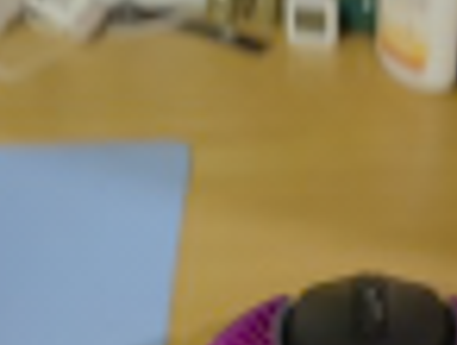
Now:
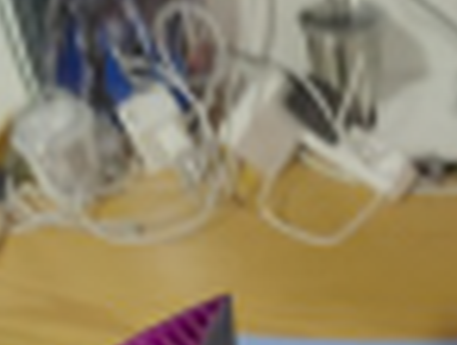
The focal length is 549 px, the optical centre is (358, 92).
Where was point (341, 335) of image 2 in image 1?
out of view
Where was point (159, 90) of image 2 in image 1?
out of view
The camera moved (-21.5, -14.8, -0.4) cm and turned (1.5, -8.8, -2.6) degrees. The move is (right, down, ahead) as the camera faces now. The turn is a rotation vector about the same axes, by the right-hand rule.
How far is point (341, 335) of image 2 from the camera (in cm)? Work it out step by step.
Same point in image 1: out of view, so can't triangulate
Depth by eye ≈ 38.9 cm
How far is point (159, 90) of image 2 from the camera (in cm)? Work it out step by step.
Same point in image 1: out of view, so can't triangulate
Depth by eye ≈ 57.7 cm
